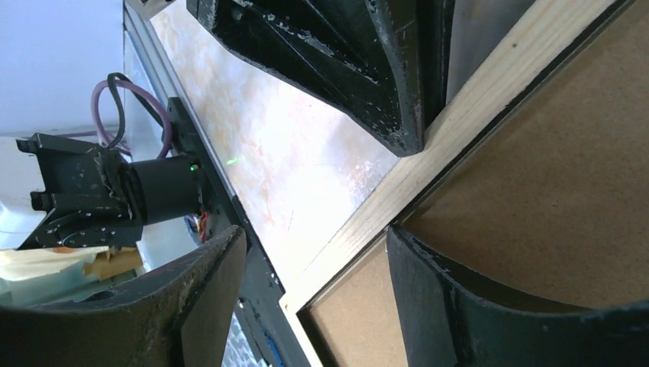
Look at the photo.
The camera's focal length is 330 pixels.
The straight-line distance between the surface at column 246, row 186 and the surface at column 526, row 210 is 22.3 centimetres.
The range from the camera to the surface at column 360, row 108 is 11.1 centimetres.
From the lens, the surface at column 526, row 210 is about 10.6 centimetres away.
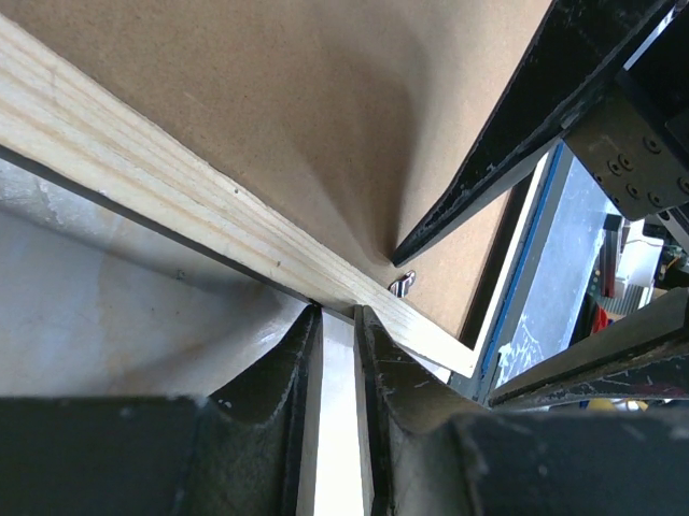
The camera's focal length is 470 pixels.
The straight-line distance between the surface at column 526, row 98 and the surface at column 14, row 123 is 11.3 centimetres.
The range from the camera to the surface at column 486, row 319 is 28.5 centimetres.
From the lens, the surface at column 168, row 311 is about 11.4 centimetres away.
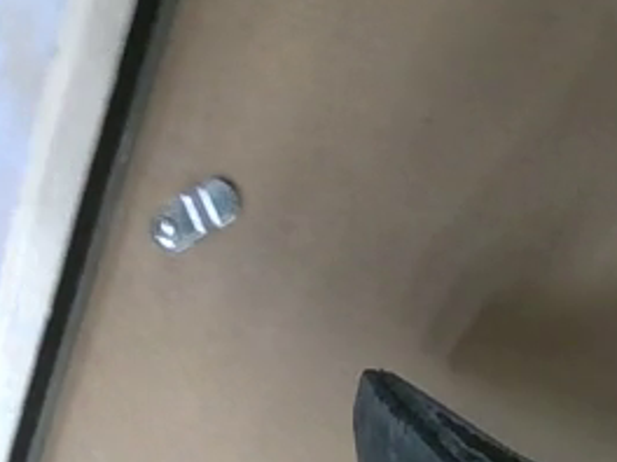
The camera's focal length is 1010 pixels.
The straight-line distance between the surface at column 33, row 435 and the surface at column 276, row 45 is 11.0 centimetres.
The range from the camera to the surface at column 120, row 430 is 20.4 centimetres.
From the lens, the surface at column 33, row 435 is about 21.8 centimetres away.
